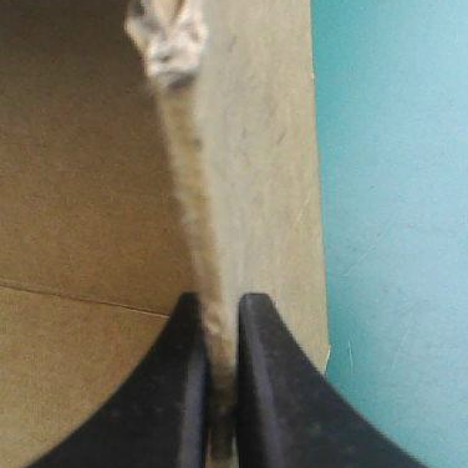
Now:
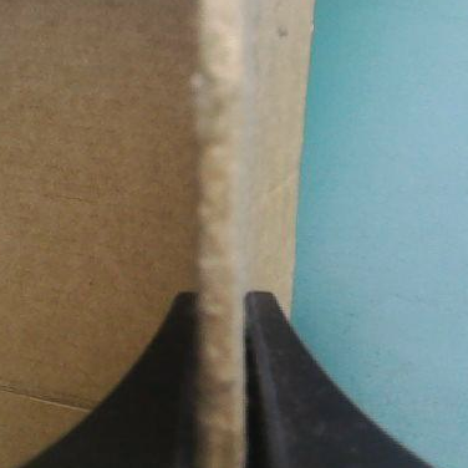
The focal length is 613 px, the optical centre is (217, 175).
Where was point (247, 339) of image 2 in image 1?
on the gripper
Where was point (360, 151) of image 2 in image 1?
[372, 67]
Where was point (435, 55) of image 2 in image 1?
out of view
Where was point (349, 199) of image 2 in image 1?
[358, 122]
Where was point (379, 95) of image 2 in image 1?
[395, 3]
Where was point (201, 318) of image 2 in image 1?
on the gripper
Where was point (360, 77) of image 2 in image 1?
out of view
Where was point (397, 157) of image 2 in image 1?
[415, 72]
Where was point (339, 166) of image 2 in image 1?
[347, 85]
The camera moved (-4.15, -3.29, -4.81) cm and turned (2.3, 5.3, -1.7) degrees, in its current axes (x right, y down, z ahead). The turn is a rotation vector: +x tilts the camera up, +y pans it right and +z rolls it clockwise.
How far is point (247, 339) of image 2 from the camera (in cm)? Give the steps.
In image 1: it moves with the camera, so can't triangulate
Estimated depth ≈ 10.0 cm
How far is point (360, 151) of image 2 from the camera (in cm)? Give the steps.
In image 1: (372, 67)
Lens distortion: small
Without the rotation = (372, 67) rotated by (-2.3, -5.3, 1.7) degrees = (315, 98)
Shift in y = 98 − 151 = -53 px
Pixels from centre = 98 − 175 = -77 px
Depth = (focal length × move down − pixels from centre × move ahead) ÷ shift = (613 × (-3.29) − (-77) × (-4.81)) ÷ (-53) = (-2016.77 − 370.37) ÷ (-53) = -2387.14 ÷ (-53) = 45.0 cm
